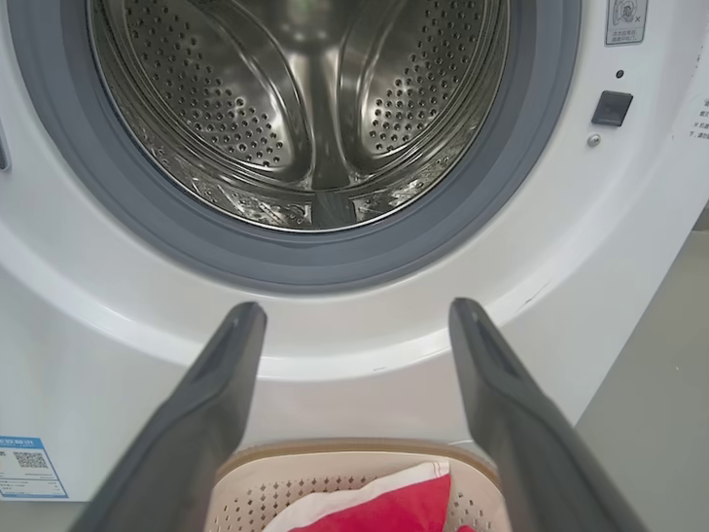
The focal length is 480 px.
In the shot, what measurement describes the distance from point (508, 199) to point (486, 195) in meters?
0.02

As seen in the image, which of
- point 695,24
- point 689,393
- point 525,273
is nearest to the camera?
point 695,24

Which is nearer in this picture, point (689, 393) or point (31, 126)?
point (31, 126)

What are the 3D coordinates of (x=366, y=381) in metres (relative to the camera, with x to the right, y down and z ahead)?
(0.011, 0.105, 0.425)

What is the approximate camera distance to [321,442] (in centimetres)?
46.0

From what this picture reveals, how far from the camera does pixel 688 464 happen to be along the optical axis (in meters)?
0.68

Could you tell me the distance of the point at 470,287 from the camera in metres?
0.39

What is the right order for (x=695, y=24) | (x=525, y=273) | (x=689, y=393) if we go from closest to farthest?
1. (x=695, y=24)
2. (x=525, y=273)
3. (x=689, y=393)

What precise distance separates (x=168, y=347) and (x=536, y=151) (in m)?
0.33

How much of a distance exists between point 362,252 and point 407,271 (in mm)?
40

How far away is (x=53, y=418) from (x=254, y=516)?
21.3 cm

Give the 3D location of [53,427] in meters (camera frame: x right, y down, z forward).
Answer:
(-0.277, 0.149, 0.428)

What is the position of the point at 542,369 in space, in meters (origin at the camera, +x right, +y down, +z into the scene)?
(0.162, 0.089, 0.405)

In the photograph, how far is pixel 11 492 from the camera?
485 mm

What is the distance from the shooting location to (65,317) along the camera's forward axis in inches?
14.35

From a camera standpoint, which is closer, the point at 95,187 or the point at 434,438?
the point at 95,187

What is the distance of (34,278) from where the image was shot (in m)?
0.35

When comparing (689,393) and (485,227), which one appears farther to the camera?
(689,393)

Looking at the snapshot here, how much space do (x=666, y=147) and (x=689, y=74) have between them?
46 millimetres

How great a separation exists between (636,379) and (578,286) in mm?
565

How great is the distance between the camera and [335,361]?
1.384 feet

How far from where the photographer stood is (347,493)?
0.44 metres

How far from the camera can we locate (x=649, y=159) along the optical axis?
12.69 inches
